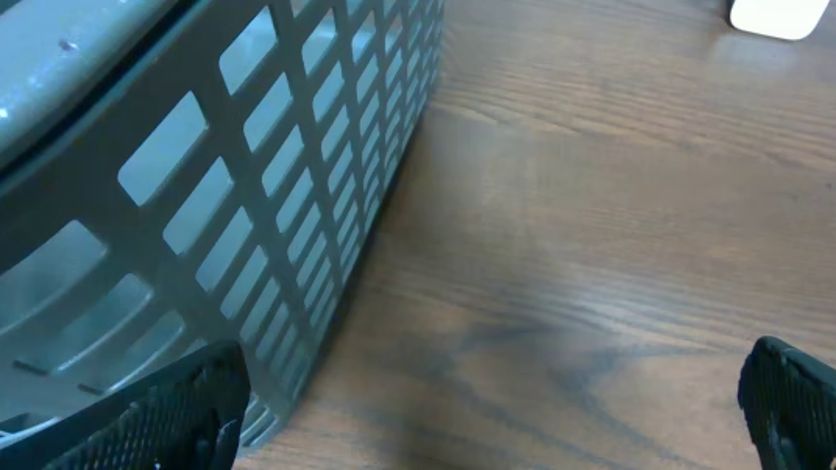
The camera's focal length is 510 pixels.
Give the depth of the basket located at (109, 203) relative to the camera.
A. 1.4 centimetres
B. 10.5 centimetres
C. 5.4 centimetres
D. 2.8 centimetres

B.

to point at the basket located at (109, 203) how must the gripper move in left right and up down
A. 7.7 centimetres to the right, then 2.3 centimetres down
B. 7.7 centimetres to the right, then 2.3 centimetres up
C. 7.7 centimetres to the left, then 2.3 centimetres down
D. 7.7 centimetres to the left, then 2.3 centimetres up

D.

